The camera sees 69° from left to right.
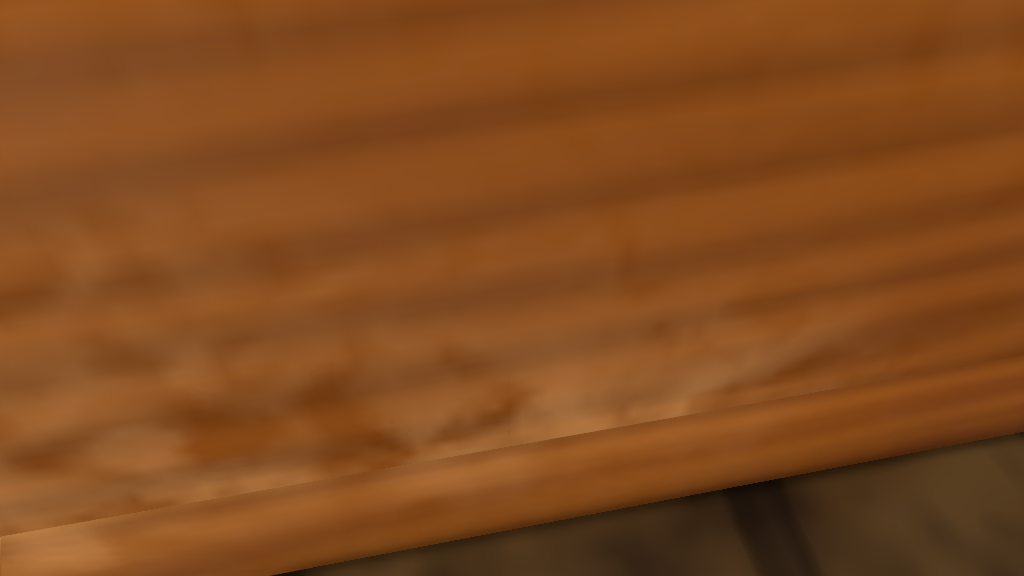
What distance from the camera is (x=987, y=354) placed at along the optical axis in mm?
256

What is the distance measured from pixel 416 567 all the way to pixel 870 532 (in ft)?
0.576

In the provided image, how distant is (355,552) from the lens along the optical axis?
283 millimetres

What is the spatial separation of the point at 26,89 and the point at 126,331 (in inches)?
2.47

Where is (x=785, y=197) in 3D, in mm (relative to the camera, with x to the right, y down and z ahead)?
(68, -23, 186)

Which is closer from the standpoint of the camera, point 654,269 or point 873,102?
point 873,102

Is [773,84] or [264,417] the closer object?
[773,84]

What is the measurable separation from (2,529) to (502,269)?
0.168 meters

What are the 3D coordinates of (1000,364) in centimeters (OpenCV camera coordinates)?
(18.2, 2.8, 27.8)

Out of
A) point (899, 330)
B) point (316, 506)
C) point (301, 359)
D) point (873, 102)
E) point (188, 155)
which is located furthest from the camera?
point (316, 506)

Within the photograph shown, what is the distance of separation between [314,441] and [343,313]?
0.053 m

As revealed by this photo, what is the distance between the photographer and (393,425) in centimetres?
22.0

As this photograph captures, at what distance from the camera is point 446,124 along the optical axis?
154 millimetres

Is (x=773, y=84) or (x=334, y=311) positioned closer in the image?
(x=773, y=84)

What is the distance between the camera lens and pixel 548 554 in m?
0.286

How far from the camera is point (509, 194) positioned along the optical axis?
0.555ft

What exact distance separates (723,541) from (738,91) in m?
0.192

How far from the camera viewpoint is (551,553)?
287mm

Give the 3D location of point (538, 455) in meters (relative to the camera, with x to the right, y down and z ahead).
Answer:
(0.009, 0.058, 0.261)

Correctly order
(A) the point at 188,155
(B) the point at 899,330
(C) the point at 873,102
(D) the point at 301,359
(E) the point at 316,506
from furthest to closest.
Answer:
(E) the point at 316,506, (B) the point at 899,330, (D) the point at 301,359, (C) the point at 873,102, (A) the point at 188,155

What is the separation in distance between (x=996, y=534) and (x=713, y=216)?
20.4 centimetres

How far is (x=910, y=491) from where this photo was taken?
0.302 meters

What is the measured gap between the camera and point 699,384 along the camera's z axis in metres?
0.236
